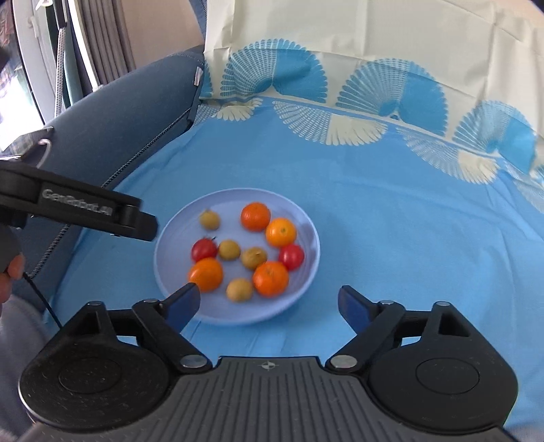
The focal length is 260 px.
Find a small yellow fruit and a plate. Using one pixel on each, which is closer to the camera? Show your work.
Small yellow fruit: at (238, 289), depth ≈ 25.9 cm
Plate: at (184, 229), depth ≈ 32.3 cm
Depths: 25.9 < 32.3
Answer: small yellow fruit
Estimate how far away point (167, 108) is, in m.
0.476
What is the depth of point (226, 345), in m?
0.237
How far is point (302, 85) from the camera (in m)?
0.522
